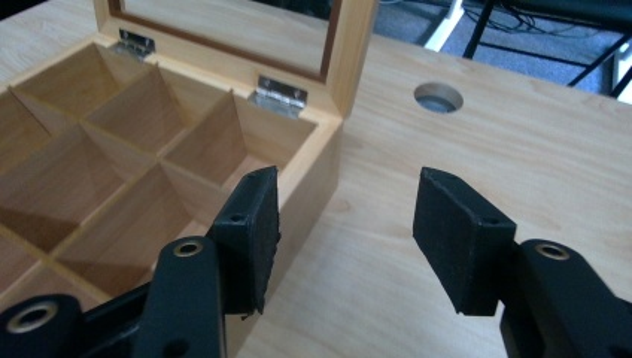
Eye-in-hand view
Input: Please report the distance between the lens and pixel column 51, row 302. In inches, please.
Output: around 2.1 in
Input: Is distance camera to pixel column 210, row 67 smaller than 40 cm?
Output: yes
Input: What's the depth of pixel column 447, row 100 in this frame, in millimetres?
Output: around 339 mm
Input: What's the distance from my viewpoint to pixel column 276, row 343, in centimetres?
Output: around 19.2 cm
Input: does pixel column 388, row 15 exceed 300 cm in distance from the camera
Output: no
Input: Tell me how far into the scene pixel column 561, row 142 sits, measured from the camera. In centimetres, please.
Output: around 29.2 cm
